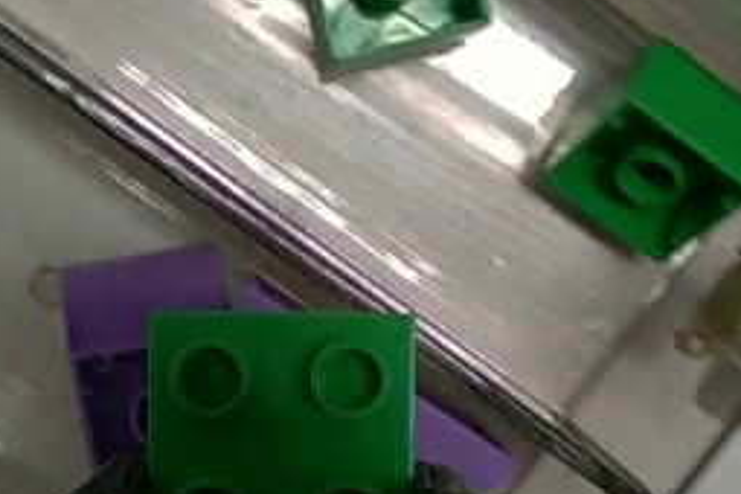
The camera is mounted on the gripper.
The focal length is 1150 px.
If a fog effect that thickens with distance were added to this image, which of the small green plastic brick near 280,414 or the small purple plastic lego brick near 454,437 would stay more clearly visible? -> the small green plastic brick
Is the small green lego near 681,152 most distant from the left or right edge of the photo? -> left
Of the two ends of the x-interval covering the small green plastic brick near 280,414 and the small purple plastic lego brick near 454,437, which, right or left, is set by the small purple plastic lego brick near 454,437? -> right
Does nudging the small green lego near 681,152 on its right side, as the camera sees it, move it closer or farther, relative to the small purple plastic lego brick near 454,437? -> closer
